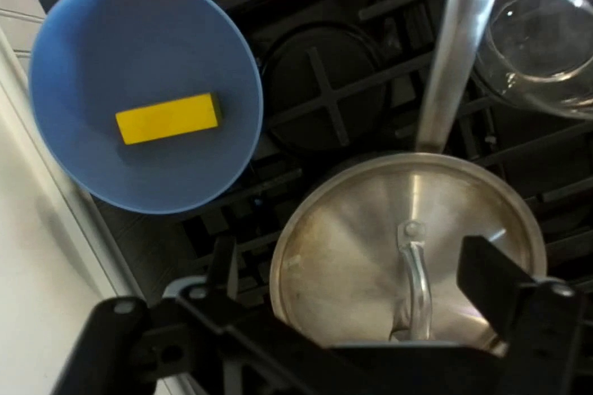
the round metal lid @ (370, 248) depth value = 30 centimeters
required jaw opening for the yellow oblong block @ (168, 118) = 3 centimeters
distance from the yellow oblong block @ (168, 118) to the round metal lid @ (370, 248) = 19 centimeters
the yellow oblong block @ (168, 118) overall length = 8 centimeters
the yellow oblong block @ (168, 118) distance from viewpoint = 34 centimeters
